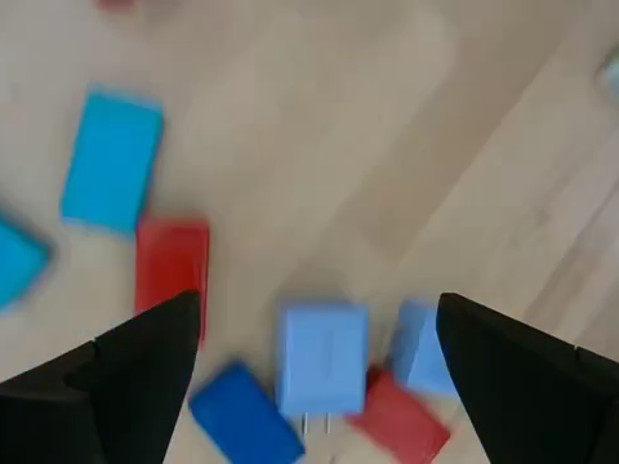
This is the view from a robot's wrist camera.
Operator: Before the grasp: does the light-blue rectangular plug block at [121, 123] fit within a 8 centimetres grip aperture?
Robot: Yep.
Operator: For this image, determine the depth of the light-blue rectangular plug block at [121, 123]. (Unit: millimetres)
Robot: 195 millimetres.
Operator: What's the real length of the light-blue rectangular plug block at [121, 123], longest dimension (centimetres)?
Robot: 6.2 centimetres.
